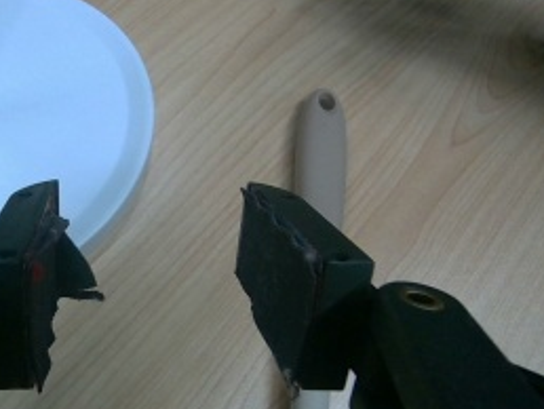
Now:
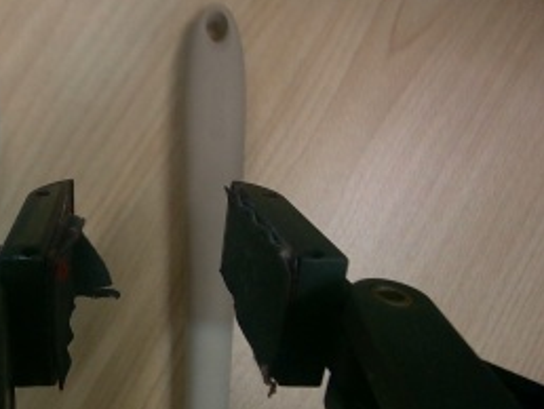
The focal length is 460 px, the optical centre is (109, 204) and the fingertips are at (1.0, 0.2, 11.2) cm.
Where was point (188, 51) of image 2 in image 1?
[304, 114]
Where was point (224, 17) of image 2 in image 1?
[332, 97]
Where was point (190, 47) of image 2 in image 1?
[306, 112]
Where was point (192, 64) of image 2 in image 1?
[308, 122]
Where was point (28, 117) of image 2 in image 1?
[176, 141]
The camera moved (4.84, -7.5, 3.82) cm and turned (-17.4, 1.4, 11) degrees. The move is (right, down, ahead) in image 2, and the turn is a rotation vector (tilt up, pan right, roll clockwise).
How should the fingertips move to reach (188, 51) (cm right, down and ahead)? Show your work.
Match in image 1: (304, 114)
Lens distortion: small
Without the rotation = (304, 114) rotated by (17.4, -1.4, -11) degrees = (278, -84)
Parallax in y = -84 - 51 = -135 px
Pixels from centre = -84 - 204 = -288 px
Depth = (focal length × move down - pixels from centre × move ahead) / parallax = (460 × (-7.5) - (-288) × 3.82) / (-135) = (-3450 - (-1100.16)) / (-135) = -2349.84 / (-135) = 17.4 cm
Right of the camera = (x - centre x) × depth / focal length = (188 - 109) × 17.4 / 460 = 3.0 cm
Down from the camera = (y - centre y) × depth / focal length = (51 - 204) × 17.4 / 460 = -5.8 cm
Offset = (right, down, depth) - fingertips = (3.0, -5.8, 17.4) - (1.0, 0.2, 11.2) = (2.0, -6.0, 6.2) cm
Would closing now pinch that exact spot? no
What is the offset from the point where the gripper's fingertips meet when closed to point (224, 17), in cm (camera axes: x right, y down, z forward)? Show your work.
Match in image 1: (332, 97)
Lens distortion: small
Without the rotation = (332, 97) rotated by (17.4, -1.4, -11) degrees = (307, -112)
Parallax in y = -112 - 17 = -129 px
Pixels from centre = -112 - 204 = -316 px
Depth = (focal length × move down - pixels from centre × move ahead) / parallax = (460 × (-7.5) - (-316) × 3.82) / (-129) = (-3450 - (-1207.12)) / (-129) = -2242.88 / (-129) = 17.4 cm
Right of the camera = (x - centre x) × depth / focal length = (224 - 109) × 17.4 / 460 = 4.3 cm
Down from the camera = (y - centre y) × depth / focal length = (17 - 204) × 17.4 / 460 = -7.1 cm
Offset = (right, down, depth) - fingertips = (4.3, -7.1, 17.4) - (1.0, 0.2, 11.2) = (3.3, -7.3, 6.2) cm
Would closing now pinch that exact spot? no
